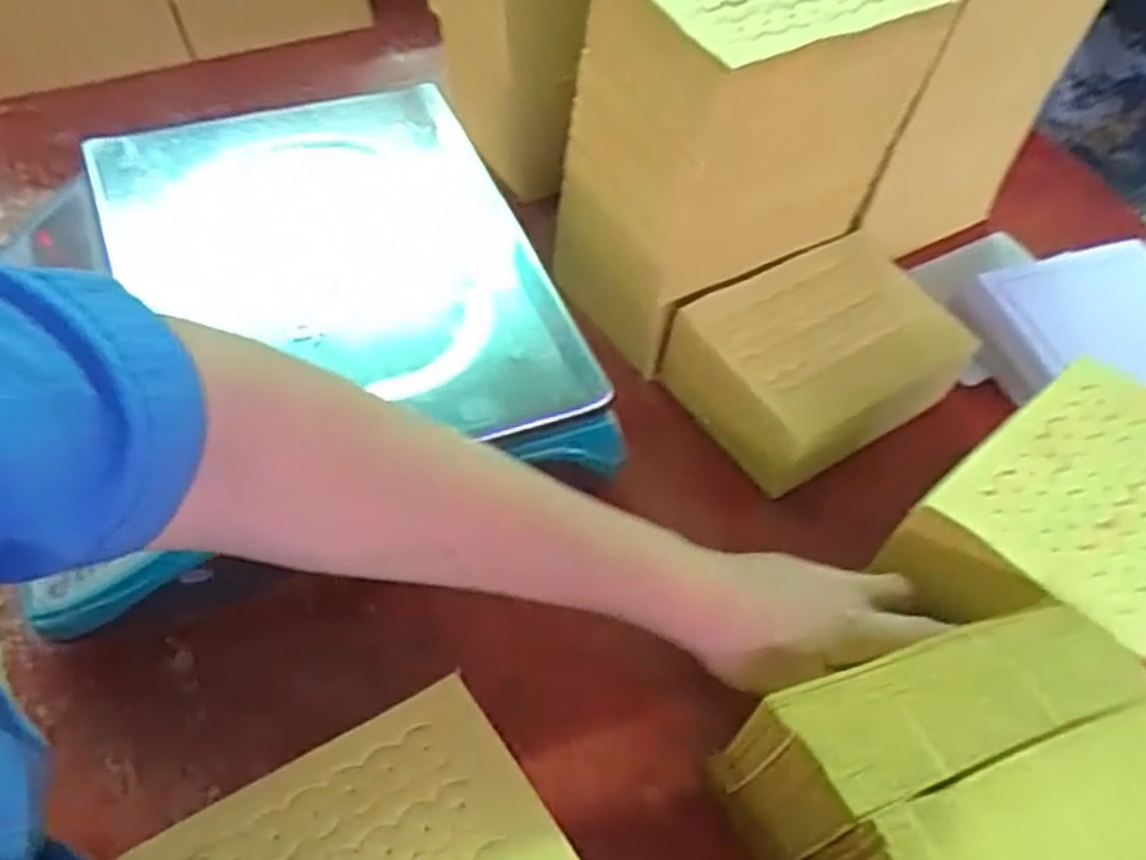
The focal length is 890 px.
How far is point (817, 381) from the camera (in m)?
0.554
